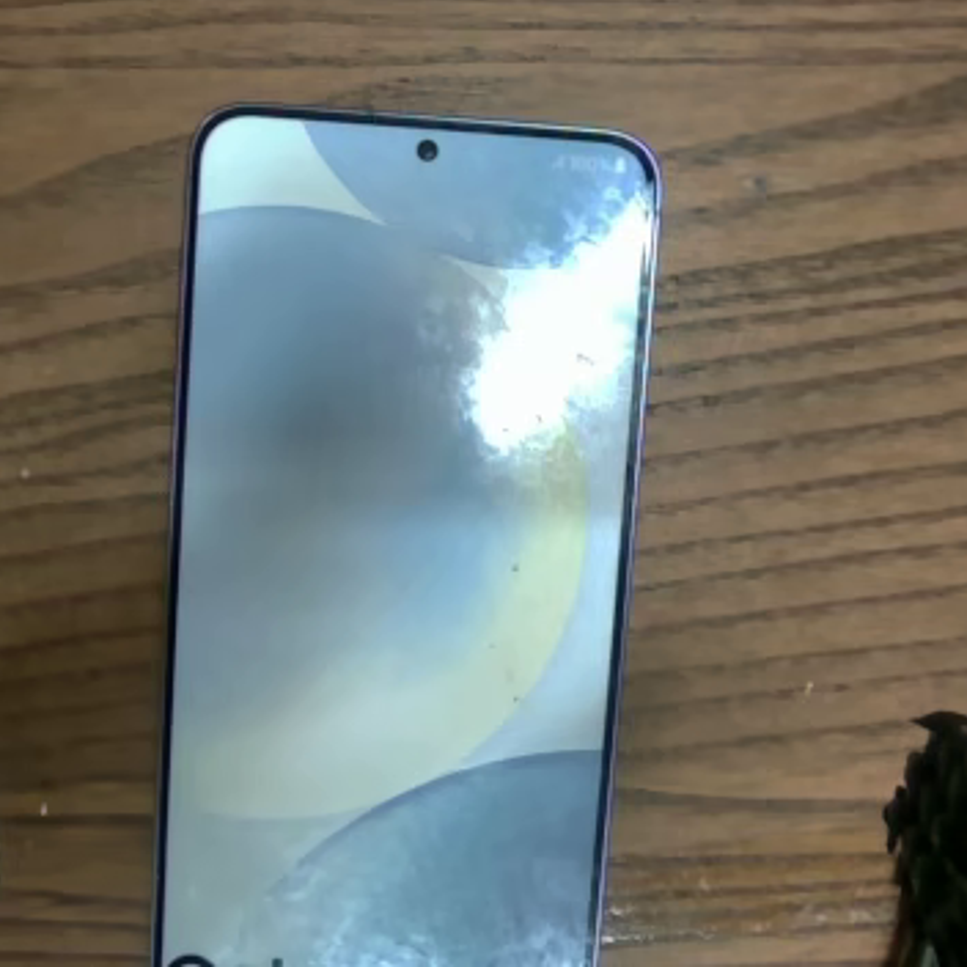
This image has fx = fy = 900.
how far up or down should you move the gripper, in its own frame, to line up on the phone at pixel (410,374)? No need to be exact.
up: 1 inch
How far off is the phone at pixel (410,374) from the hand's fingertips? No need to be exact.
about 3 inches
